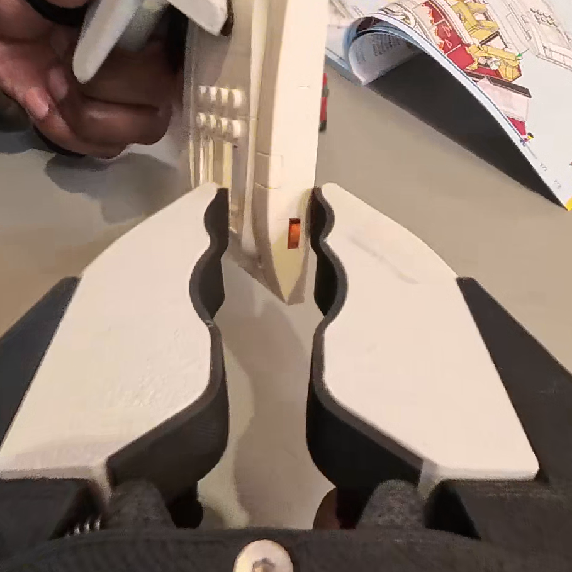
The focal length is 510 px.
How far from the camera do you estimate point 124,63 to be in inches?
7.50

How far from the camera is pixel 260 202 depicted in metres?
0.124

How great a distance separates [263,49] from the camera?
0.385 feet

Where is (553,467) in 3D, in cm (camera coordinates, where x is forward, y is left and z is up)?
(6.8, -3.3, -2.2)

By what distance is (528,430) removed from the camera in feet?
0.234

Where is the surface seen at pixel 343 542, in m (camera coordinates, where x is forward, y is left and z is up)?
(0.056, -0.006, -0.025)

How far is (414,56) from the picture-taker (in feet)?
1.075

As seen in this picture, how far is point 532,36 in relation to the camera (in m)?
0.282

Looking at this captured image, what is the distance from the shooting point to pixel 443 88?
0.312 meters

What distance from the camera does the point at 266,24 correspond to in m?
0.117

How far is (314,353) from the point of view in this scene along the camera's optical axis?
8.3cm
